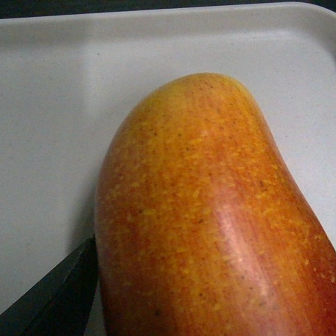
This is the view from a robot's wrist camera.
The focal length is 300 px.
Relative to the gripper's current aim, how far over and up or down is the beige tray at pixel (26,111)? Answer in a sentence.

Adjust 7.9 centimeters to the left and 3.4 centimeters up.

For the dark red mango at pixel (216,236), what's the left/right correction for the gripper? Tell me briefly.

Around 0.4 centimeters to the left.

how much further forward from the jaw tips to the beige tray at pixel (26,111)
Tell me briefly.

About 4.6 centimeters.

